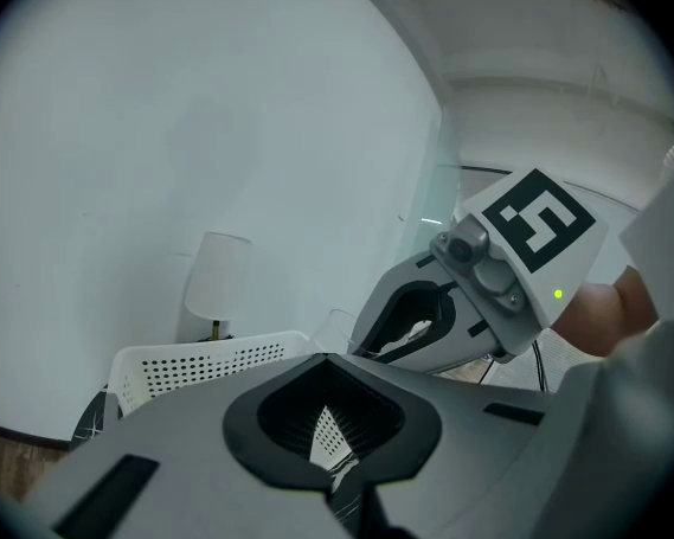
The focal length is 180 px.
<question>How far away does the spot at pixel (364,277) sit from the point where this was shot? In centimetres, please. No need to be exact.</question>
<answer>~97 cm.</answer>
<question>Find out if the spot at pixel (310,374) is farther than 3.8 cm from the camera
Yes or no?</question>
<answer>Yes.</answer>
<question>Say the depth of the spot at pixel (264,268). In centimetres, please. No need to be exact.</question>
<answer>~58 cm.</answer>
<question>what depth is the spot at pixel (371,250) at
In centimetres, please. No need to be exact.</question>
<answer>~95 cm.</answer>
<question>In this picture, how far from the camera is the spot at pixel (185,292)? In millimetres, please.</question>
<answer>~415 mm.</answer>
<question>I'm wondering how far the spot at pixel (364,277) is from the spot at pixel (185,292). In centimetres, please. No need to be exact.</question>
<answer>~81 cm.</answer>
